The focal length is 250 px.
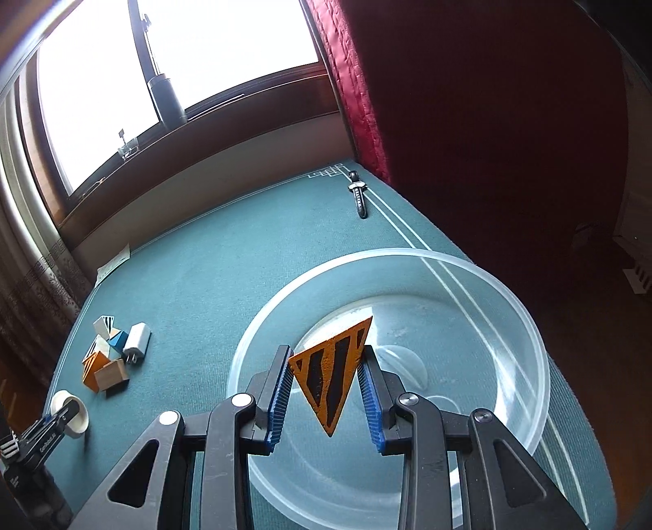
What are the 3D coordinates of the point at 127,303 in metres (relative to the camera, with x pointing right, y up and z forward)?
(-0.371, -0.033, 0.359)

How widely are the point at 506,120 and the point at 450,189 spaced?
0.215m

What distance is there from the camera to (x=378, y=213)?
13.36 inches

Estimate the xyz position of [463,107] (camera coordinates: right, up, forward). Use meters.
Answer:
(0.238, 0.312, 0.311)

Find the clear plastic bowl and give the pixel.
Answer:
[526,334]

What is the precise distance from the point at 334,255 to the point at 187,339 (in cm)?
19.9

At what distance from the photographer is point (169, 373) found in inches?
8.76

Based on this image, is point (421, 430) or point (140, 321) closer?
point (421, 430)

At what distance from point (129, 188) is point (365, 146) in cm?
64.5

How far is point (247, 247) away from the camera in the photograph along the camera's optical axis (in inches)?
14.30

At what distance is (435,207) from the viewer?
421mm

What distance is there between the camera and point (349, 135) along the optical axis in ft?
1.579

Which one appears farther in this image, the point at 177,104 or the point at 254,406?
the point at 177,104

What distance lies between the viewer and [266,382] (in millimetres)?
90

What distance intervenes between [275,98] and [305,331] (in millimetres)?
579

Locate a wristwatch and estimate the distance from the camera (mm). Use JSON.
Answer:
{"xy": [359, 196], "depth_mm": 361}

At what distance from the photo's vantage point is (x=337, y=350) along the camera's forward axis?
10.4 centimetres

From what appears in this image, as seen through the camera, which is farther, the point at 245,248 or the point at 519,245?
the point at 519,245

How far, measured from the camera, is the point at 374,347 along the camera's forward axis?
0.638ft
